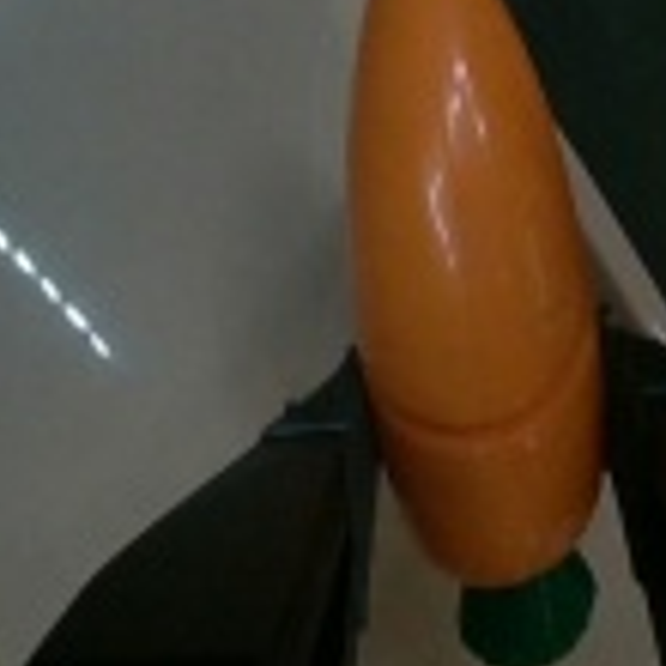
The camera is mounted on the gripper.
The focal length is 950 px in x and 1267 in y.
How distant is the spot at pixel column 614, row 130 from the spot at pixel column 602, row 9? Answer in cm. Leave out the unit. 2.1
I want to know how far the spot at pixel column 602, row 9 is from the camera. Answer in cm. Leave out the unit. 20.3
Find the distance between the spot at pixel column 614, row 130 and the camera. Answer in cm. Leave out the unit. 20.7
